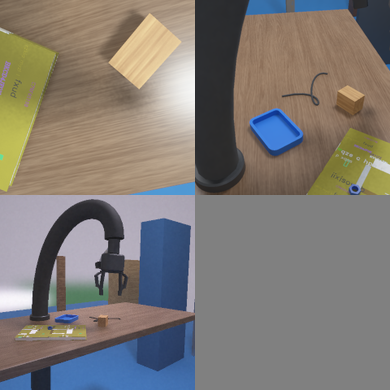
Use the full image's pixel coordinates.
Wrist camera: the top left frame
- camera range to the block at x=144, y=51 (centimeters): 18.4
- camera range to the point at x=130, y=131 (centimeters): 23.9
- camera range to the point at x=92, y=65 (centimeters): 23.0
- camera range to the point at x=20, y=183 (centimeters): 26.7
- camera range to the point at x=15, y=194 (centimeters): 27.1
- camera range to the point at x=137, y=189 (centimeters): 25.1
